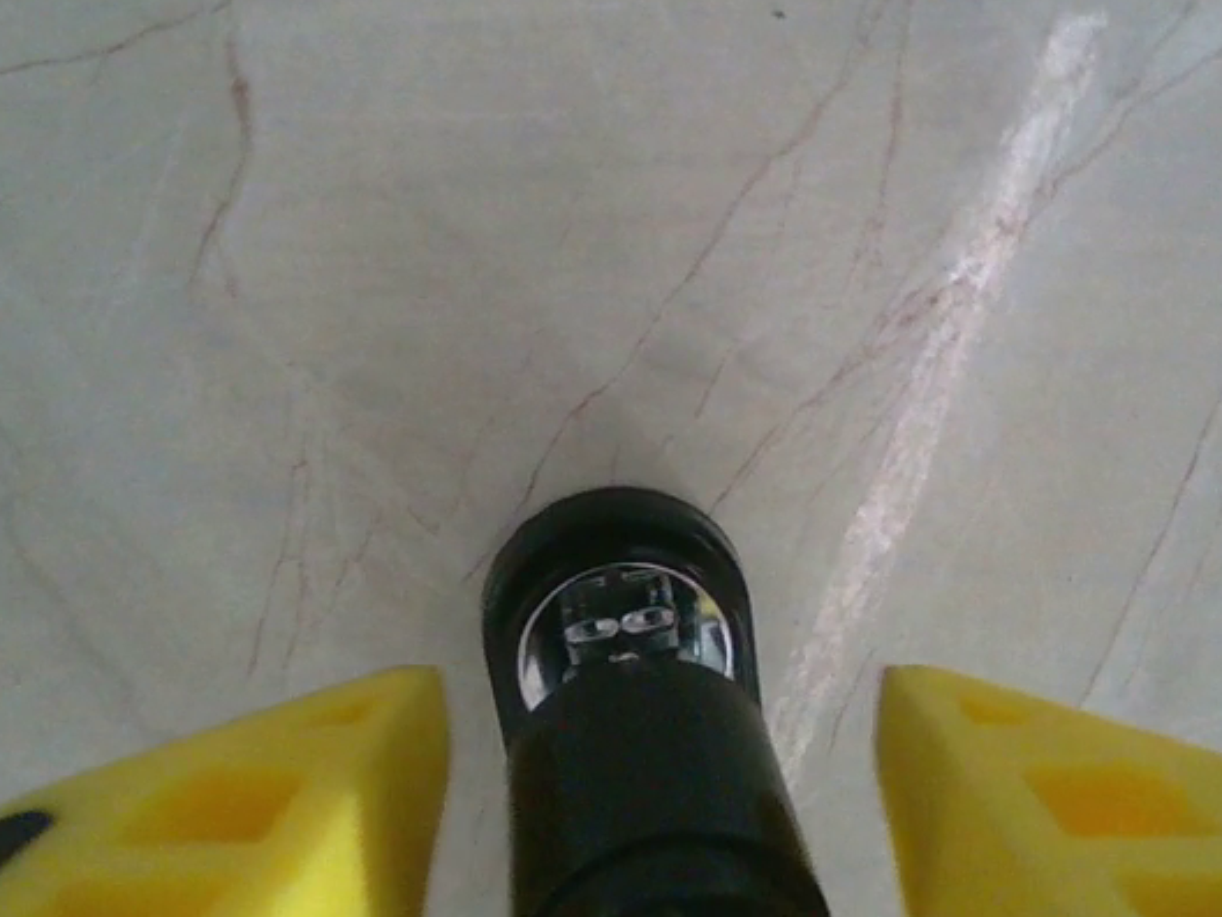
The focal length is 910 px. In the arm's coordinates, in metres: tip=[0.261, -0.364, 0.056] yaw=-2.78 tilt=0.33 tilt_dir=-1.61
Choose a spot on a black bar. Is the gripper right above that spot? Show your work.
Black bar: pixel (635, 763)
Where the gripper would land: (663, 715)
Offset right in the picture ≈ -0.005 m
Offset up in the picture ≈ 0.005 m (measured parallel to the ground, though from here the point appears below the landing spot)
Picture right, in the arm's axes = (cos(yaw), sin(yaw)) = (cos(-2.78), sin(-2.78)) = (-0.935, -0.354)
Picture up, in the arm's axes = (-sin(yaw), cos(yaw)) = (0.354, -0.935)
Move = offset right · picture right + offset up · picture up = -0.005 · (-0.935, -0.354) + 0.005 · (0.354, -0.935) = (0.006, -0.003) m
Target = tip + move = (0.261, -0.364) + (0.006, -0.003) = (0.267, -0.367) m
Distance to move = √(0.006² + (-0.003)²) = 0.007 m
Lined up (within 0.02 m)? 0.007 < 0.02, so yes
